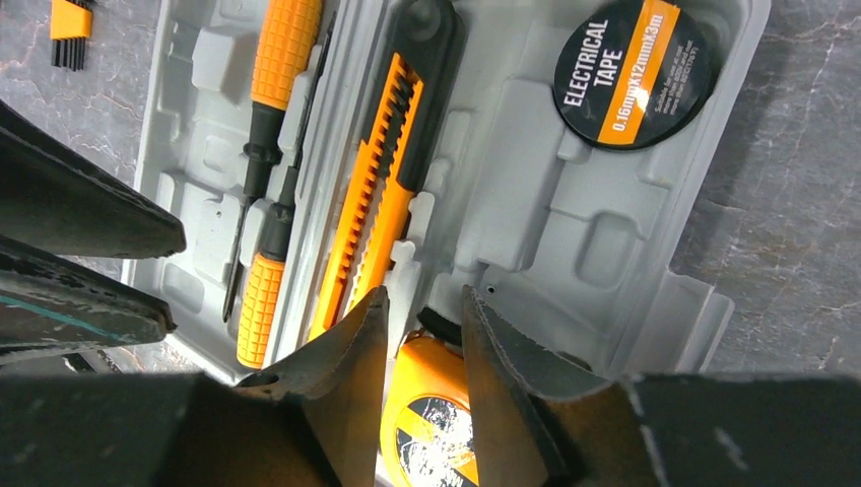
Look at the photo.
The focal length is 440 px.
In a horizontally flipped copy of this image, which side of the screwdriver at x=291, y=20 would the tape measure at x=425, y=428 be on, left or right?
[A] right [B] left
B

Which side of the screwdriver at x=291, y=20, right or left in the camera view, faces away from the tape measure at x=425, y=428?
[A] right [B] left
B

